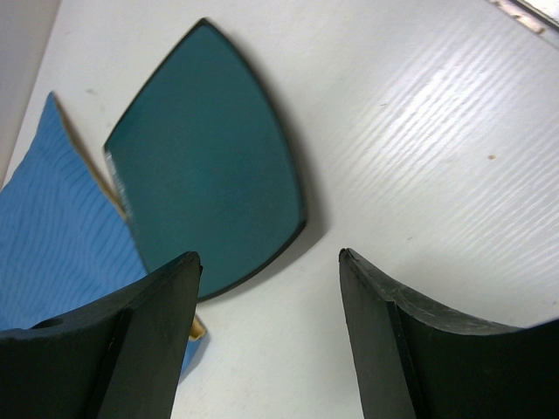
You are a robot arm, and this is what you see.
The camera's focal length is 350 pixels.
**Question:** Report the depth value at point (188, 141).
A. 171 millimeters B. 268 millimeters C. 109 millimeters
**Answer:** B.

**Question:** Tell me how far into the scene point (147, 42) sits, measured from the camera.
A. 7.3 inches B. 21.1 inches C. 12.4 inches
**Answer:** C.

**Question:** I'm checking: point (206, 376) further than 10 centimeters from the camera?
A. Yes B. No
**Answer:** A.

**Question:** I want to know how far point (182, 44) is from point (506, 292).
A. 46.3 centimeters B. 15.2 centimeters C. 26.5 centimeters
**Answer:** C.

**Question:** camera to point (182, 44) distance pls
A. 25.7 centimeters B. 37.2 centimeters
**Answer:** A.

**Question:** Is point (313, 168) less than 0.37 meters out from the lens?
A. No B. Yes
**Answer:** B.

